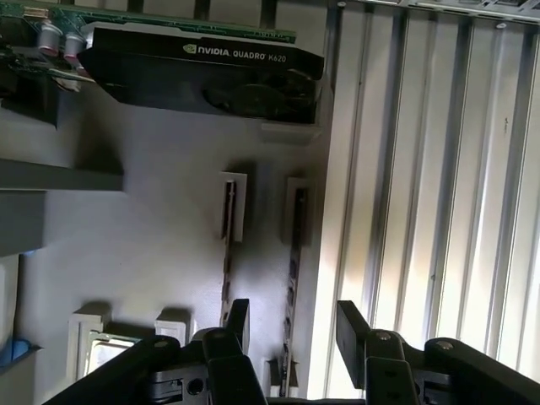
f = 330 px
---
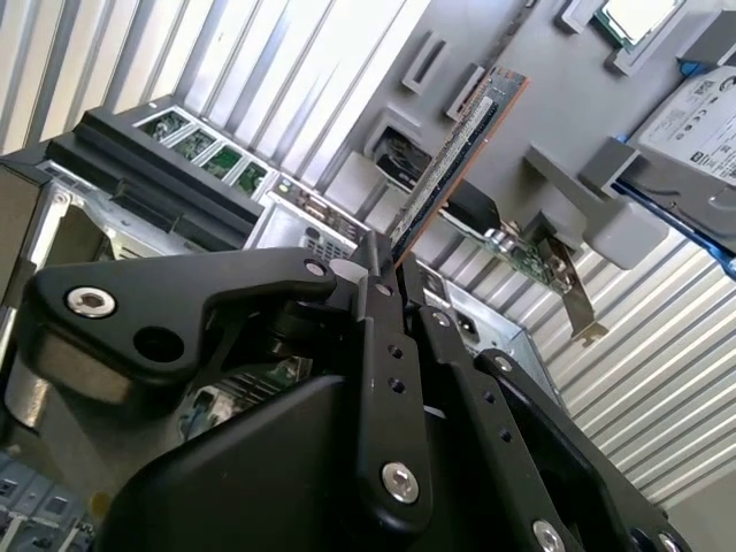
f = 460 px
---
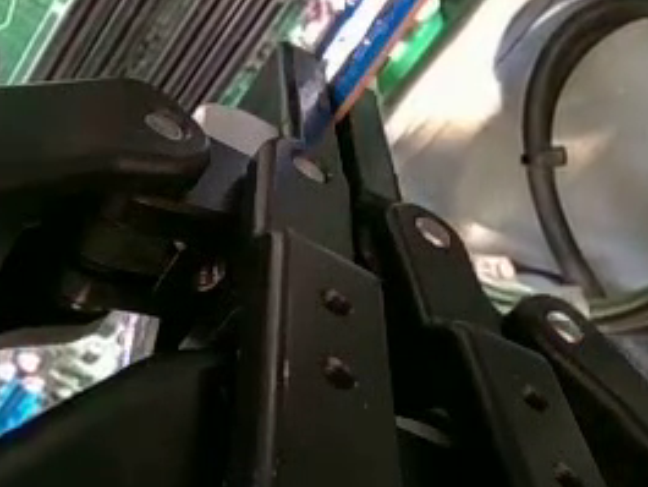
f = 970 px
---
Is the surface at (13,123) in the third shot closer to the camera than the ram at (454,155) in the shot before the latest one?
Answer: Yes.
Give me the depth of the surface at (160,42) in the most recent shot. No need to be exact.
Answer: 19 cm.
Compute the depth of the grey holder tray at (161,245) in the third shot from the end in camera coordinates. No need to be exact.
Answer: 19 cm.
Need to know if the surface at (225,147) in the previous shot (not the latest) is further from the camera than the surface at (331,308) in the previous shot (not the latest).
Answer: Yes.
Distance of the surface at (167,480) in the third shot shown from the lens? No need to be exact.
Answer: 7 cm.
